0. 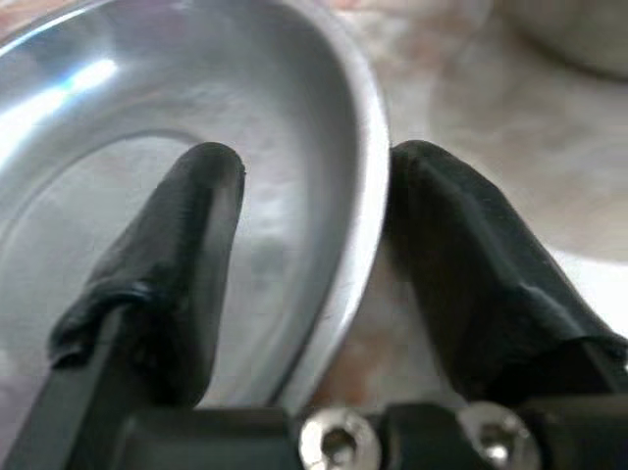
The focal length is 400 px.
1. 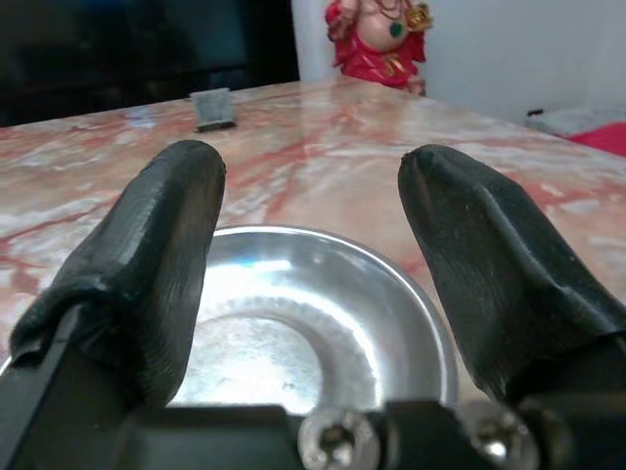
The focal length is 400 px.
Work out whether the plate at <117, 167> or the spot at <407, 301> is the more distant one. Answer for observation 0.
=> The plate at <117, 167>
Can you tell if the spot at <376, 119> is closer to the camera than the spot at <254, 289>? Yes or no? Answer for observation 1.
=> No
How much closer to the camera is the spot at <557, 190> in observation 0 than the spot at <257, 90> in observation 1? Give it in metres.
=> 0.645 m
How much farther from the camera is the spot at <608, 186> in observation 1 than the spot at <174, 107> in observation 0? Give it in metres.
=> 0.173 m
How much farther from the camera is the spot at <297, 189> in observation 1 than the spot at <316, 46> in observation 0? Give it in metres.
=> 0.241 m
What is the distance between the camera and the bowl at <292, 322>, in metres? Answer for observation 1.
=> 0.208 m
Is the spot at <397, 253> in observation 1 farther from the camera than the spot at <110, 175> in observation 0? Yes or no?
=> Yes
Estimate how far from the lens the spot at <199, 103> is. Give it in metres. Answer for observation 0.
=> 0.143 m
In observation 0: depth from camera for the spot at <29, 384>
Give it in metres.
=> 0.107 m
